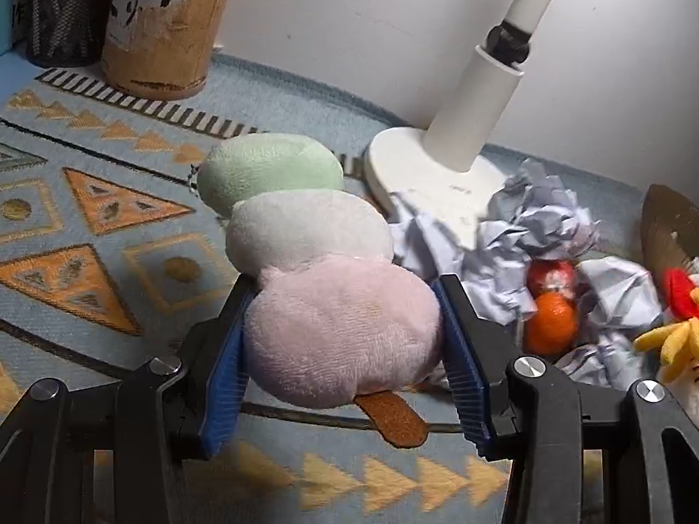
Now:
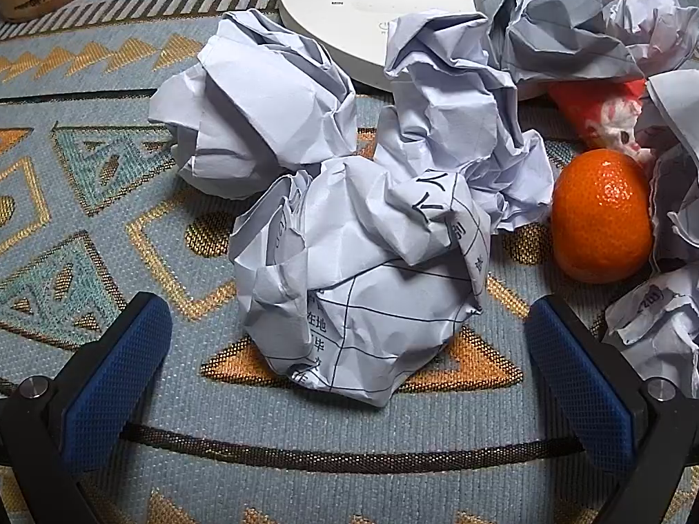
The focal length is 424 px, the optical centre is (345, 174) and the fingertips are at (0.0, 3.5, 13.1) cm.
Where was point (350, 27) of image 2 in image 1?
[422, 209]
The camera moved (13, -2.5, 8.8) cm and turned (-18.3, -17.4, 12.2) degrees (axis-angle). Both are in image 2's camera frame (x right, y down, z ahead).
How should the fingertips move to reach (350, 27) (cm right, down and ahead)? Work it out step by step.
In image 1: (422, 209)
Lens distortion: small
Without the rotation = (422, 209) rotated by (18.3, 17.4, -12.2) degrees = (564, 32)
Shift in x = 564 − 350 = 214 px
Pixels from centre = 564 − 345 = 219 px
Depth = (focal length × move right − pixels from centre × move ahead) / shift = (424 × 13 − 219 × 8.8) / 214 = (5512 − 1927.2) / 214 = 3584.8 / 214 = 16.8 cm
Right of the camera ≈ 0.2 cm
Down from the camera ≈ -6.0 cm
Offset = (right, down, depth) − fingertips = (0.2, -6.0, 16.8) − (0.0, 3.5, 13.1) = (0.2, -9.5, 3.7) cm
If I closed now, would that point be between the fingertips? no
